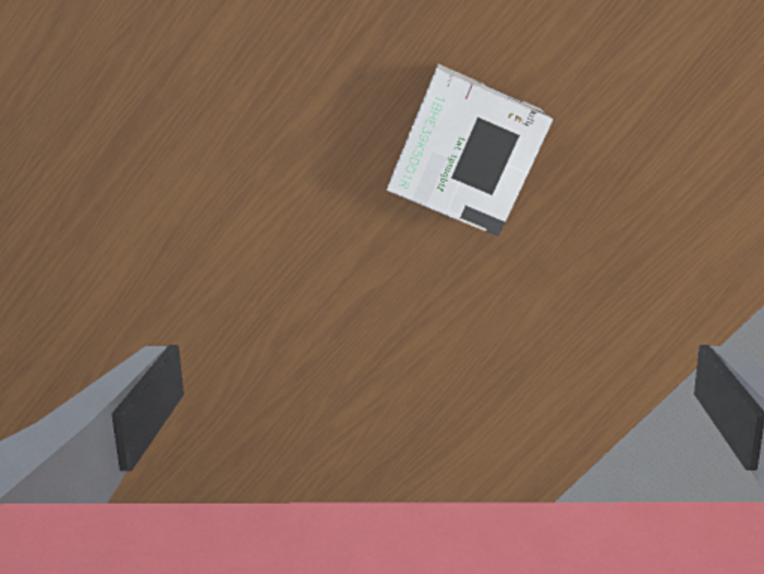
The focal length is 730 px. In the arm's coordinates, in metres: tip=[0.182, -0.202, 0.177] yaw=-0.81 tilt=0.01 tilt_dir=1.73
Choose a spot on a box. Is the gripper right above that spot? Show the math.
Box: pixel (469, 150)
Spot straight below the gripper: (444, 152)
Error right in the image: about 0.013 m
Error up in the image: about 0.001 m
Image right, in the arm's axes = (cos(yaw), sin(yaw)) = (cos(-0.81), sin(-0.81)) = (0.689, -0.724)
Image up, in the arm's axes = (-sin(yaw), cos(yaw)) = (0.724, 0.689)
Move = error right * image right + error up * image up = 0.013 * (0.689, -0.724) + 0.001 * (0.724, 0.689) = (0.010, -0.009) m
Goal = tip + move = (0.182, -0.202) + (0.010, -0.009) = (0.192, -0.211) m
Distance to move = sqrt(0.010^2 + (-0.009)^2) = 0.013 m
Lined up (within 0.02 m)? 0.013 < 0.02, so yes
